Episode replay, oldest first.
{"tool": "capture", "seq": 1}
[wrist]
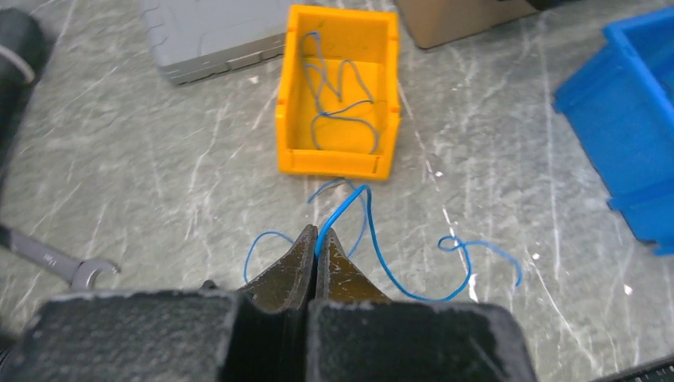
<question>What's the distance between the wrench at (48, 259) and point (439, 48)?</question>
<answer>Roughly 0.527 m.</answer>
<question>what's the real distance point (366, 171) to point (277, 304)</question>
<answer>I get 0.308 m.</answer>
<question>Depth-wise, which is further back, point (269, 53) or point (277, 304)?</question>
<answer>The farther one is point (269, 53).</answer>
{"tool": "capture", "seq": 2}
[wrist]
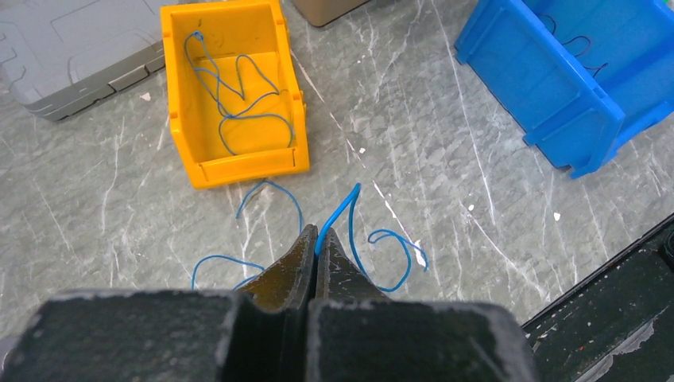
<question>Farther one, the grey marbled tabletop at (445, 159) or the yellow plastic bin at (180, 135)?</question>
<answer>It's the grey marbled tabletop.</answer>
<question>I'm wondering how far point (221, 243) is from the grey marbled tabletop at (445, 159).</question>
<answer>Roughly 0.273 m.</answer>
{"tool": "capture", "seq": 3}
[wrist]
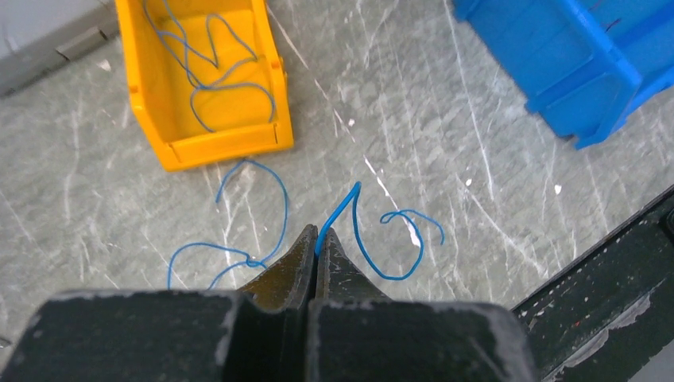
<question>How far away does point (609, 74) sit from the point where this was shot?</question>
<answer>Point (609, 74) sits about 0.295 m away.</answer>
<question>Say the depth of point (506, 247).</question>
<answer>It's roughly 0.365 m from the lens.</answer>
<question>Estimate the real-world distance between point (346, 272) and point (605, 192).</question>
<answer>Approximately 0.428 m.</answer>
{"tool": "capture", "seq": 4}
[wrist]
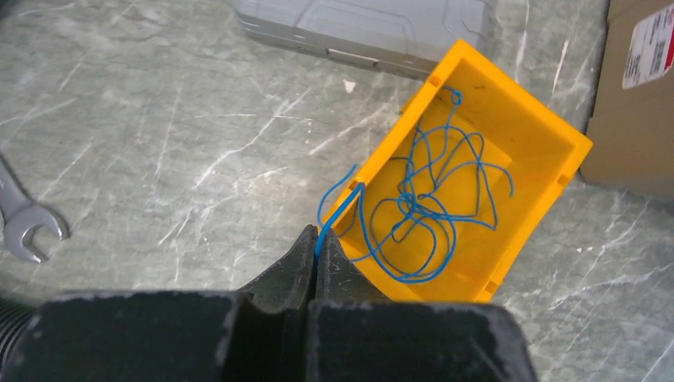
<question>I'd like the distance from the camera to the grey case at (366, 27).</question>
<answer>The depth is 0.256 m.</answer>
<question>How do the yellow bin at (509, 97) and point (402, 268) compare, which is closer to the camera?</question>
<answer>Should be the yellow bin at (509, 97).</answer>
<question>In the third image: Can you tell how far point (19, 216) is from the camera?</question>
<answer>That's 0.314 m.</answer>
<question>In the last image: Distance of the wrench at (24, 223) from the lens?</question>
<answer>About 0.276 m from the camera.</answer>
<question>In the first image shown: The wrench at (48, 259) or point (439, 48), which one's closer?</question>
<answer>It's the wrench at (48, 259).</answer>
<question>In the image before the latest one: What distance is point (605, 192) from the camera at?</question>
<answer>0.390 m, roughly.</answer>
